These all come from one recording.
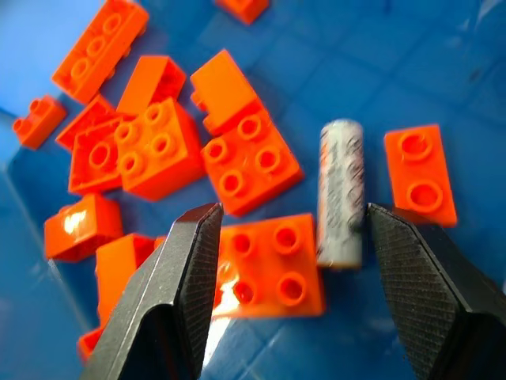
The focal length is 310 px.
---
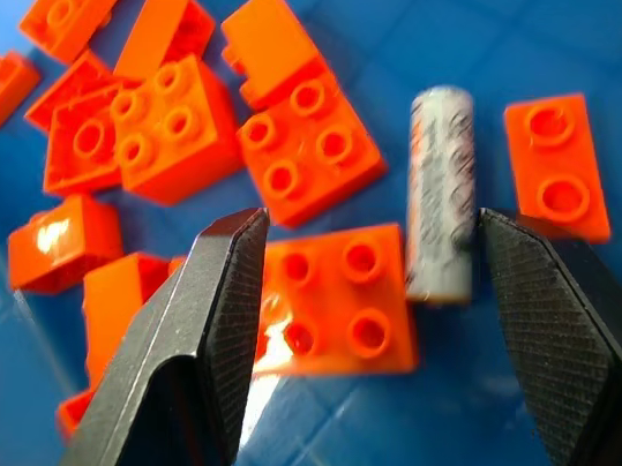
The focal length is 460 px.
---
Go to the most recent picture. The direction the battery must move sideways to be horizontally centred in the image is left.
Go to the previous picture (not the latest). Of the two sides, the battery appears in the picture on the right.
